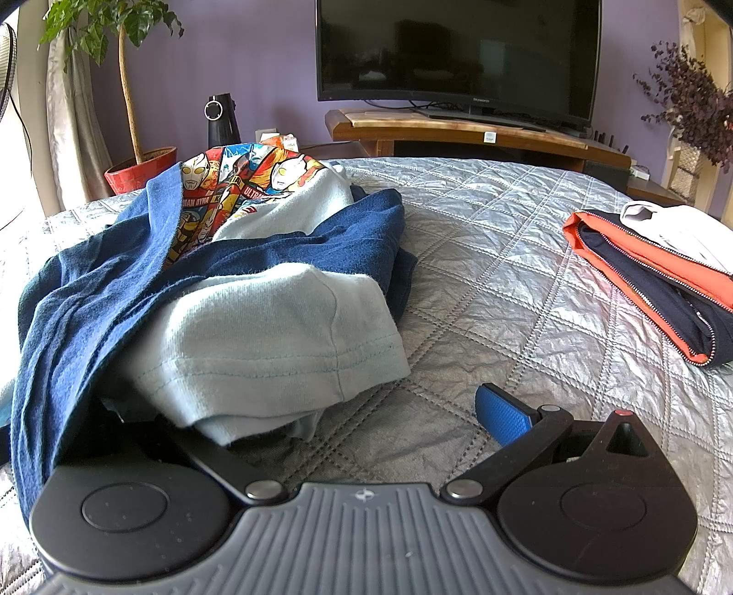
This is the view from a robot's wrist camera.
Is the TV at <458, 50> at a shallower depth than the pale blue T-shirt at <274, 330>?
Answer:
no
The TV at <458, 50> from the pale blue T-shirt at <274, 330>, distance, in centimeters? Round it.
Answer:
The Euclidean distance from the TV at <458, 50> to the pale blue T-shirt at <274, 330> measures 103 centimeters.
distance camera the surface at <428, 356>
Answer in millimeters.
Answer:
The z-distance from the camera to the surface at <428, 356> is 154 millimeters.
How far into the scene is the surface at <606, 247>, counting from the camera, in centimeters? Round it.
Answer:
The z-distance from the camera to the surface at <606, 247> is 21 centimeters.
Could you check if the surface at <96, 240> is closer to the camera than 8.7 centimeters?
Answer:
no
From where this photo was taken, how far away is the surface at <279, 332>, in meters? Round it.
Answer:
From the lens, the surface at <279, 332> is about 0.09 meters away.
